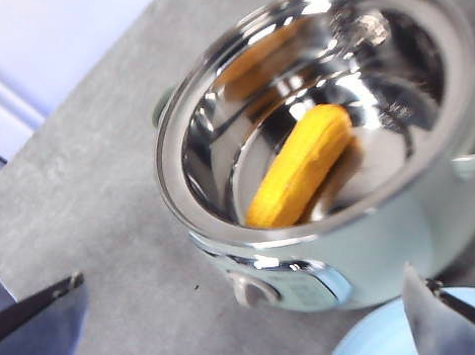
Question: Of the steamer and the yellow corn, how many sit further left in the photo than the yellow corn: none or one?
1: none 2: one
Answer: 1: none

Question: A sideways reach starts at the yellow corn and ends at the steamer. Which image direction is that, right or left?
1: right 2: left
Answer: 1: right

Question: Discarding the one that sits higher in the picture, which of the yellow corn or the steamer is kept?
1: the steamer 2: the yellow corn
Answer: 1: the steamer

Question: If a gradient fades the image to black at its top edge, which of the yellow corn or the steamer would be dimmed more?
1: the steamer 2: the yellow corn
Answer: 2: the yellow corn

